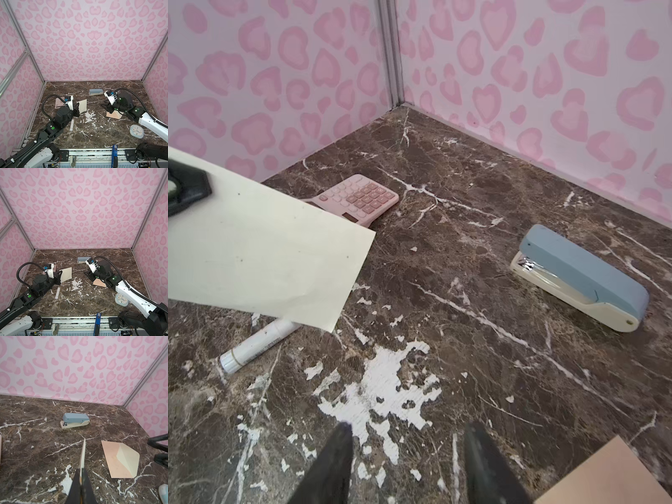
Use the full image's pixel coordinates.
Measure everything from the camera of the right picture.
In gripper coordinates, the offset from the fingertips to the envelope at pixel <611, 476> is 19.0 cm right, 20.0 cm down and 8.1 cm forward.
